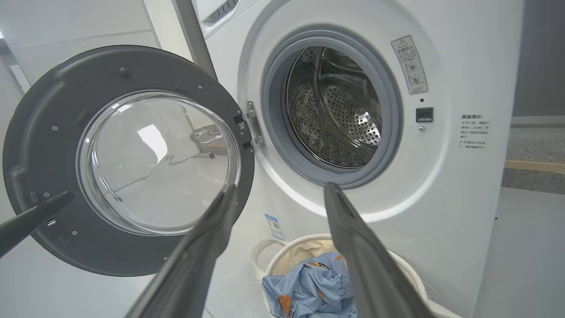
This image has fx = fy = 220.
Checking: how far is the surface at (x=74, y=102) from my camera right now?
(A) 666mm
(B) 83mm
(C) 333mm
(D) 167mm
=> (C) 333mm
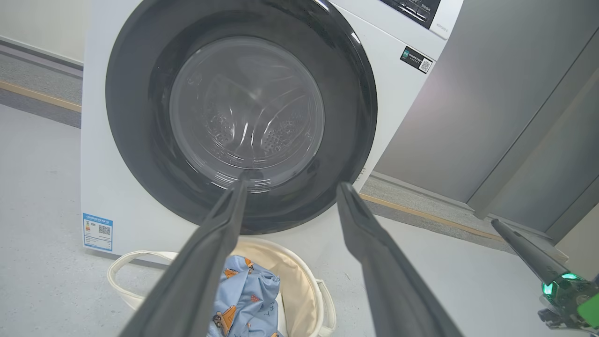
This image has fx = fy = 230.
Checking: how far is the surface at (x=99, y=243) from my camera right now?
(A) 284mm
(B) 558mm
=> (B) 558mm
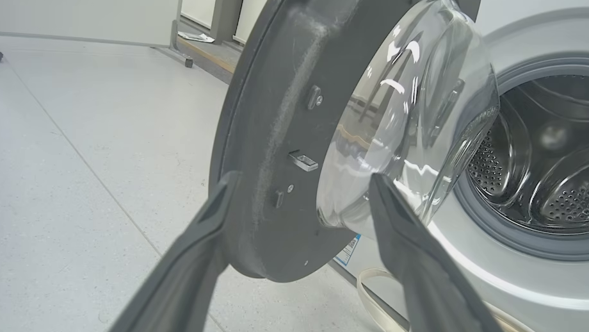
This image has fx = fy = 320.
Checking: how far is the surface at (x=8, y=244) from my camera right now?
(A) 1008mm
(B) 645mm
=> (B) 645mm
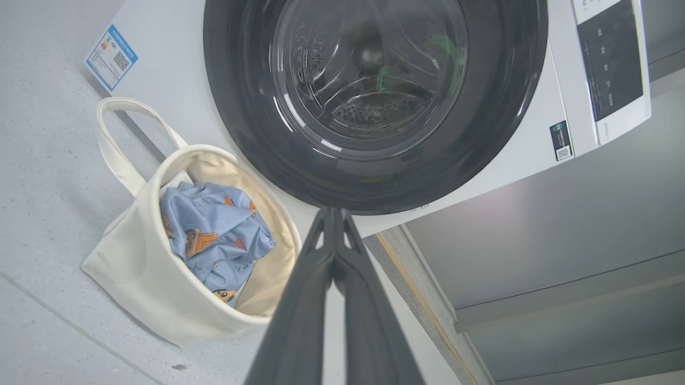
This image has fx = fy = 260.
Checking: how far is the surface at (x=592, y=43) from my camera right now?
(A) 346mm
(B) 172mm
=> (A) 346mm
